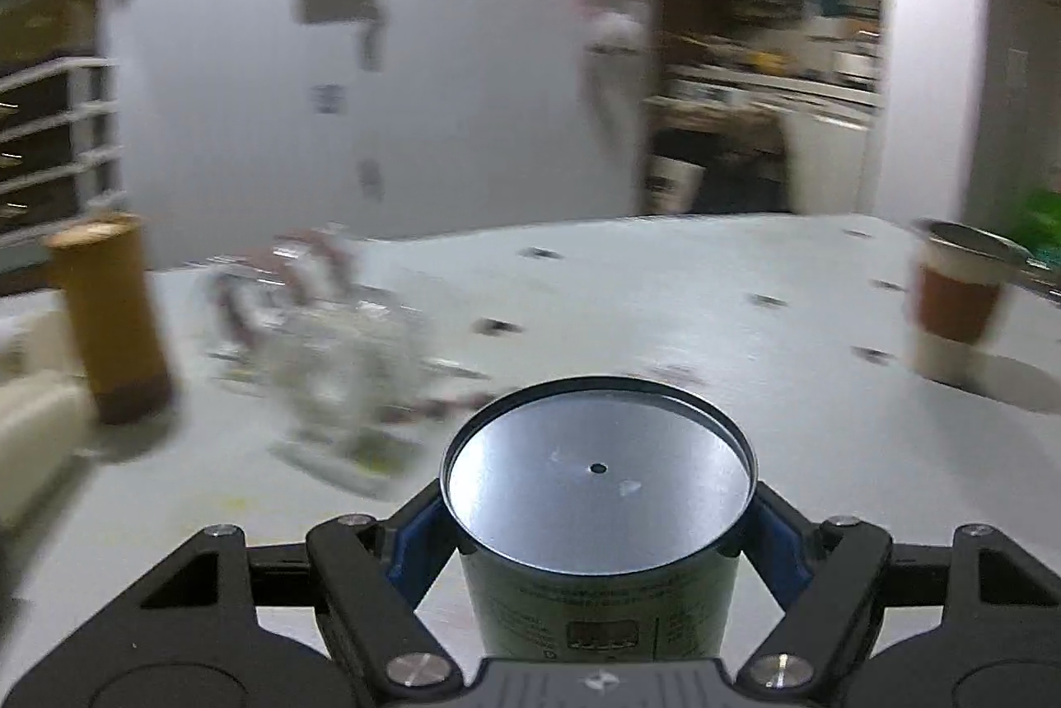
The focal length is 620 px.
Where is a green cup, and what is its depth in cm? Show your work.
Pixel: (598, 538)
Edges: (453, 519), (747, 519)
Size in pixels = 747 - 453 = 294 px
True size ≈ 5.9 cm
Distance from the camera = focal length · true size / size in pixels = 620 · 5.9 / 294 = 12.4 cm
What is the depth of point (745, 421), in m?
0.354
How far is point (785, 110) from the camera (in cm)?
241.1
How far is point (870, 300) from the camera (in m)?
0.538
